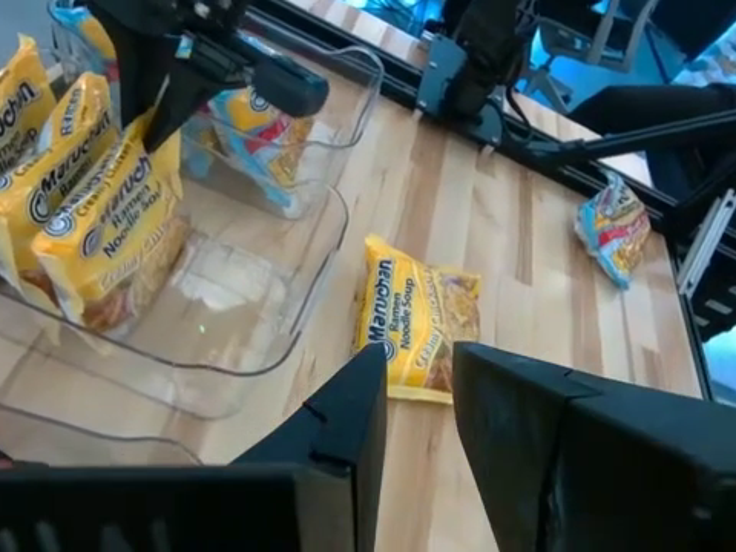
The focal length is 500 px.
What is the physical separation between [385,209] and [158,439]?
323 mm

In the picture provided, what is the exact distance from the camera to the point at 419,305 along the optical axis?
17.28 inches

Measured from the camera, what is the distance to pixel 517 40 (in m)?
0.57

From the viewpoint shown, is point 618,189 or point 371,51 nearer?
point 618,189

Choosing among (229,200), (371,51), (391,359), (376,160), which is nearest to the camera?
(391,359)

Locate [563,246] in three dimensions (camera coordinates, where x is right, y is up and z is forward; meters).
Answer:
(0.248, 0.038, 0.628)

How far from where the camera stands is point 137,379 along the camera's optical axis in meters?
0.35

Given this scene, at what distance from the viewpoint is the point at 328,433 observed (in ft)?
0.21

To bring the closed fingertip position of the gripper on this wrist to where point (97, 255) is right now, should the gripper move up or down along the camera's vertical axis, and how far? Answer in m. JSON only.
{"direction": "up", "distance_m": 0.032}

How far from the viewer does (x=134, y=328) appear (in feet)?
1.21

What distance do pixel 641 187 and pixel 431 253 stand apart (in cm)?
42.1

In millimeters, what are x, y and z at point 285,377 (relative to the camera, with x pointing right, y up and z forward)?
(-64, -80, 390)

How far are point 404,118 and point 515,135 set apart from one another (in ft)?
0.54

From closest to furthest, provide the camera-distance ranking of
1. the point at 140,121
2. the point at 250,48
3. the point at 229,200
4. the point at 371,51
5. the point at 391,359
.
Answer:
the point at 250,48
the point at 140,121
the point at 391,359
the point at 229,200
the point at 371,51

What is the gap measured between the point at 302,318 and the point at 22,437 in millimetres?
209

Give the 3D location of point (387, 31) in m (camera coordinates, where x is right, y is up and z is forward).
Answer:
(0.030, 0.379, 0.769)

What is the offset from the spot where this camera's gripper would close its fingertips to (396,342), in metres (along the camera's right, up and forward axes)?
(0.012, -0.035, 0.301)

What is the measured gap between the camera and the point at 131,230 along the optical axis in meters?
0.32

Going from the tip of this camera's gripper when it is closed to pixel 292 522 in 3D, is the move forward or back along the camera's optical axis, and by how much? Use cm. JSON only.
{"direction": "back", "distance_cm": 7.3}

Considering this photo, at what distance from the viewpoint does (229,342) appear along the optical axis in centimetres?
38.9

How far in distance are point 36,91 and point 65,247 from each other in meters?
0.14

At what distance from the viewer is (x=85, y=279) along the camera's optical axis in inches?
11.30

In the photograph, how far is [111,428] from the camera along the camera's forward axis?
32.4 cm

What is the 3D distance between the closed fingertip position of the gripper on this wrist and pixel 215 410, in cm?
28.5

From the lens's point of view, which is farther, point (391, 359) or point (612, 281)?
point (612, 281)

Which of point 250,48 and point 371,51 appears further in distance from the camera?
point 371,51

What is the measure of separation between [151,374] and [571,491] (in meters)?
0.35
